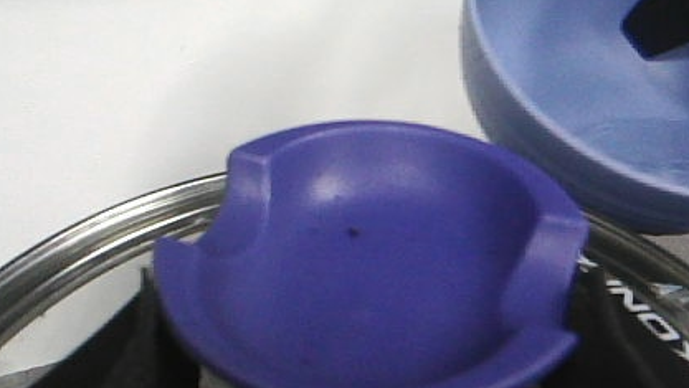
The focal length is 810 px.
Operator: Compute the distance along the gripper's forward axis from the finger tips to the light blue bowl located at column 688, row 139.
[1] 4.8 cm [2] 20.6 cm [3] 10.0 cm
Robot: [2]
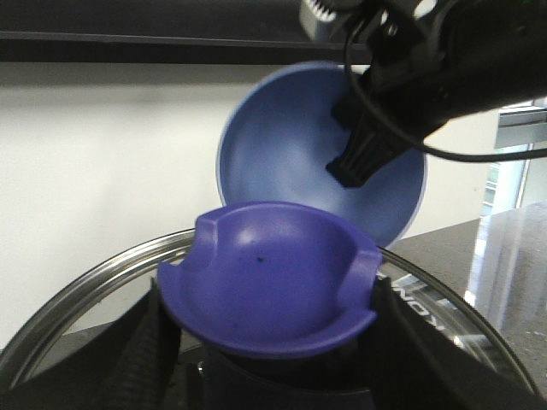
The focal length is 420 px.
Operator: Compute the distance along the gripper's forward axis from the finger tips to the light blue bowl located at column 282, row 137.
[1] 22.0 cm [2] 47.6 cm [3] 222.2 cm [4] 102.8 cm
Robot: [1]
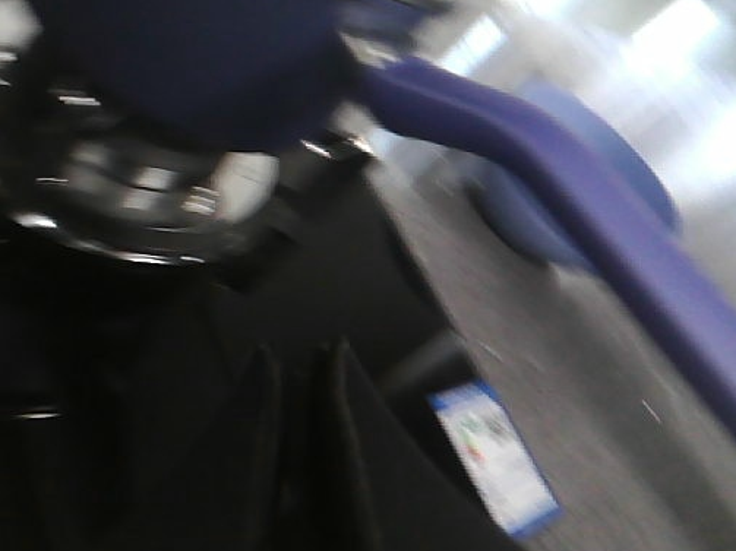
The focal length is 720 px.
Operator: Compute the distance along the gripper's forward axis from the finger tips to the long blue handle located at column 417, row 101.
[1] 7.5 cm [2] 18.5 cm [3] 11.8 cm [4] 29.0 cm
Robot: [3]
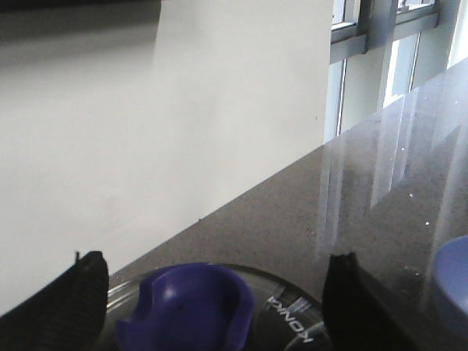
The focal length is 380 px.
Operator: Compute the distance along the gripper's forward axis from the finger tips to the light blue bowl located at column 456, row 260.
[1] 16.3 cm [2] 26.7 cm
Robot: [2]
